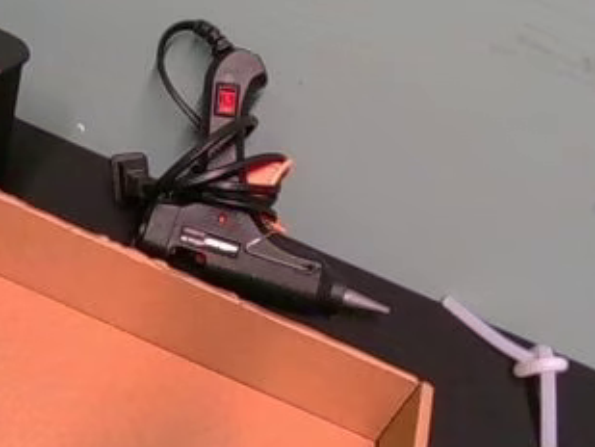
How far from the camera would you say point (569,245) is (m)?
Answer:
0.382 m
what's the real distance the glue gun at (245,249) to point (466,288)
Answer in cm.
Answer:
13.0 cm
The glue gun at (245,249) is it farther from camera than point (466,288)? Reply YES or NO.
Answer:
NO
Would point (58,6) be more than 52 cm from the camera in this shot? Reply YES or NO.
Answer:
NO
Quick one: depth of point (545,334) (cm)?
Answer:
41.2 cm
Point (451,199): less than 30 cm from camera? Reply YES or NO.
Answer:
NO
